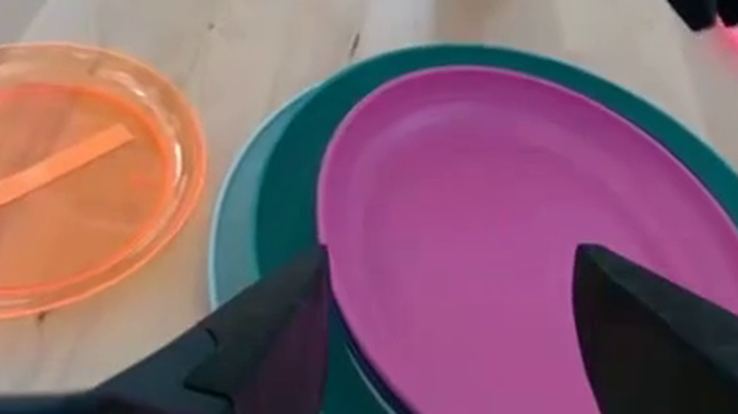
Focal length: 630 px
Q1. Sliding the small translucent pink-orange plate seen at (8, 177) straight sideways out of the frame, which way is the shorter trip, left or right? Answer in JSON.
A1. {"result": "left"}

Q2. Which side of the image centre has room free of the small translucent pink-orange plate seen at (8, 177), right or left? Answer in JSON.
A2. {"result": "right"}

